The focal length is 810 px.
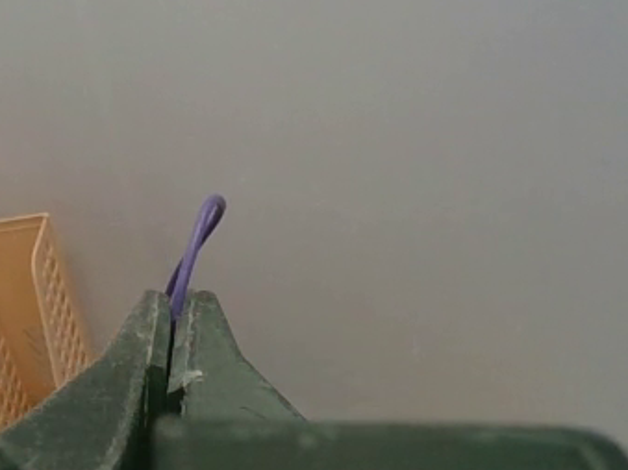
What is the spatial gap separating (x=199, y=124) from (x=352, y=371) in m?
0.292

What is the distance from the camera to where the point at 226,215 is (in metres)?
0.757

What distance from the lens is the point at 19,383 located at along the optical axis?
0.839 meters

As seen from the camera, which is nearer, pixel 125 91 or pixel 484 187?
pixel 484 187

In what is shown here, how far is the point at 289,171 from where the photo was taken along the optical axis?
2.333ft

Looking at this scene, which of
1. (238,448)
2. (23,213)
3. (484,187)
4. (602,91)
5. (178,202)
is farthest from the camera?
(23,213)

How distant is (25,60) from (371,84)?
0.330 meters

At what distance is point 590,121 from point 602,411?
0.283 m

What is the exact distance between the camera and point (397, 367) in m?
0.796

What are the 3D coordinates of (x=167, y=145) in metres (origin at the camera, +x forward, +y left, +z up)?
(0.733, 0.137, 0.083)

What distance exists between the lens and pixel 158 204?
0.775m

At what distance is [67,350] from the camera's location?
0.773 m

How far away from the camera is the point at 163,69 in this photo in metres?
0.692

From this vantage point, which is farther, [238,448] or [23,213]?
[23,213]

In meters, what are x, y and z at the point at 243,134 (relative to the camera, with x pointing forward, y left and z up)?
(0.705, 0.064, 0.089)

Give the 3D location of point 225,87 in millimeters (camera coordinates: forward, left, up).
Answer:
(684, 78, 127)

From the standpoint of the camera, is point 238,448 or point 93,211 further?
point 93,211

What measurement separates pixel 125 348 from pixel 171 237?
696 mm

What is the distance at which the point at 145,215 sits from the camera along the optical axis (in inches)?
31.04

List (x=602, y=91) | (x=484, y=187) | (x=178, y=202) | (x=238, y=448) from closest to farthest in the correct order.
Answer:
(x=238, y=448) < (x=602, y=91) < (x=484, y=187) < (x=178, y=202)

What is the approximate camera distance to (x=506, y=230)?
2.231 feet

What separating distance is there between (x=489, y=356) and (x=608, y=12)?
32.4 cm

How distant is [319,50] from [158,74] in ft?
0.498
